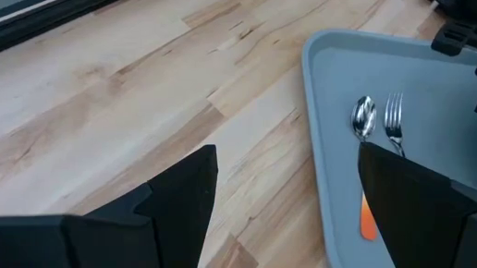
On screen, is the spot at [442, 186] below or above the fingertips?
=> Below.
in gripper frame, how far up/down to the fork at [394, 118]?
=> Down 10.4 centimetres.
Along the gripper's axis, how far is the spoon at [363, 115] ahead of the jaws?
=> 26.4 centimetres.
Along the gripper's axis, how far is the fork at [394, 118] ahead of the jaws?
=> 28.8 centimetres.
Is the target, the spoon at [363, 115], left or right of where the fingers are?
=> Right.
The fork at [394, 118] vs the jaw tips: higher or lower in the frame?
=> Higher.
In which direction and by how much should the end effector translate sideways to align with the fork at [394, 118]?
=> Right 17.6 centimetres.
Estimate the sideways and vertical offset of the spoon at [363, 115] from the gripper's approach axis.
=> Right 12.4 centimetres, down 9.0 centimetres.
